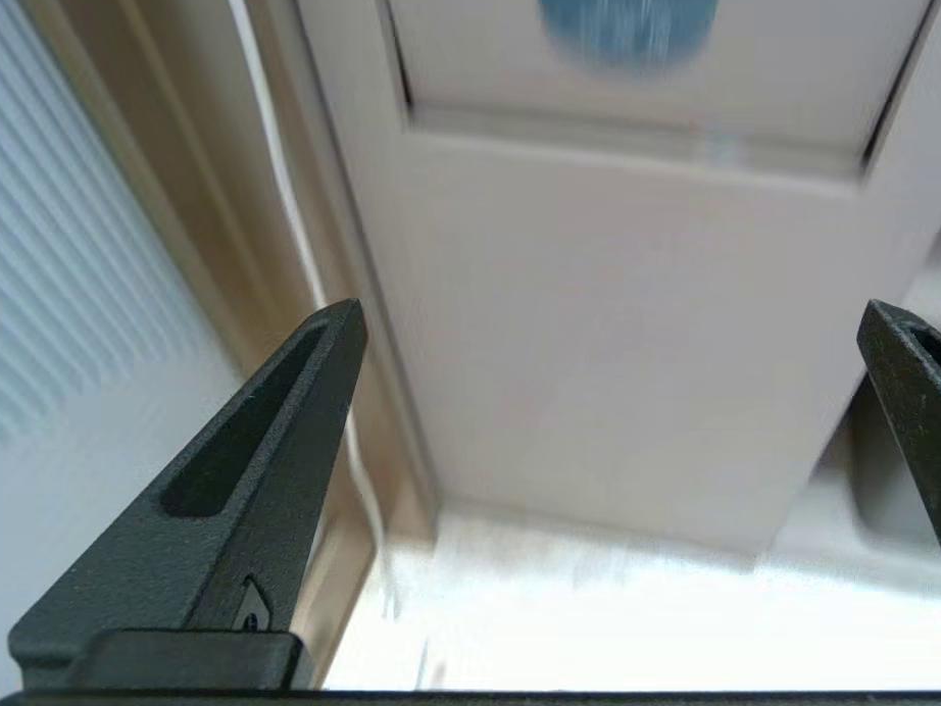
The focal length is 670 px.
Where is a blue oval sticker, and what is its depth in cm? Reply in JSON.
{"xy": [628, 17], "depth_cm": 37.3}
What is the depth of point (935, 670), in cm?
73.0
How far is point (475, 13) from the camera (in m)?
0.388
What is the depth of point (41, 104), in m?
0.347
